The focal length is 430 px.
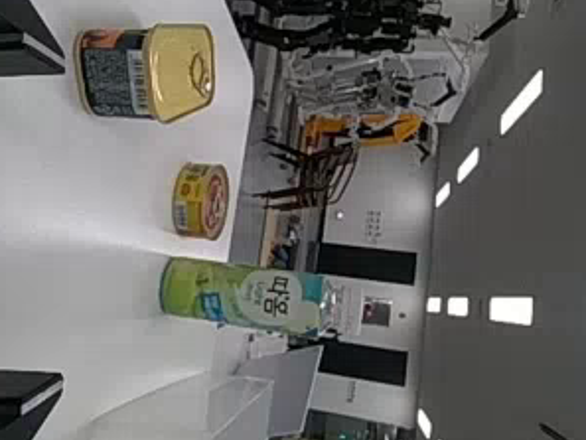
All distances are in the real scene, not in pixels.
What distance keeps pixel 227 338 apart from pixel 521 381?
423.5 cm

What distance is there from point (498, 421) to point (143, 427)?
5.440 meters

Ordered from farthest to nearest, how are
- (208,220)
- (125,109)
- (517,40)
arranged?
1. (517,40)
2. (208,220)
3. (125,109)

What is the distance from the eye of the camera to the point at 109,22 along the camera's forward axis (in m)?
0.269

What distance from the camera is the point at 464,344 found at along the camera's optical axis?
6294mm

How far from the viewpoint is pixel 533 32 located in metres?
5.093

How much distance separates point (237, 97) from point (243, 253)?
131.91 inches

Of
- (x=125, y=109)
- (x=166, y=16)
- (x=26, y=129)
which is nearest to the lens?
(x=26, y=129)

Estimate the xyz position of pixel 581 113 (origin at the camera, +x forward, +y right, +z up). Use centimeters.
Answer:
(386.7, 250.8, 93.1)

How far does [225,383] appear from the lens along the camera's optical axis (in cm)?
46.3

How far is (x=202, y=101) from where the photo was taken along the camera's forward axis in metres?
0.314

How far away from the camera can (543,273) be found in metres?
4.168

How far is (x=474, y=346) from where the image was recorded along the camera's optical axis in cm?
589.6

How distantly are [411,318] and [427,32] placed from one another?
7529mm

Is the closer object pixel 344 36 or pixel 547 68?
pixel 344 36

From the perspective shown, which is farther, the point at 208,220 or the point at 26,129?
the point at 208,220

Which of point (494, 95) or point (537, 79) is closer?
point (537, 79)

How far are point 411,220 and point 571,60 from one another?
17.349 feet

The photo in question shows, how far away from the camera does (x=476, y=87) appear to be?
7160mm

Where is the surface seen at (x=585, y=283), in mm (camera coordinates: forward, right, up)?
(3452, 2275, -496)

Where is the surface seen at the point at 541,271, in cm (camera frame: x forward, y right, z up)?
(420.2, 236.6, -49.3)

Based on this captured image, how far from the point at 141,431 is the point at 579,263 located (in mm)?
4088

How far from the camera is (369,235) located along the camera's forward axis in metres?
9.365
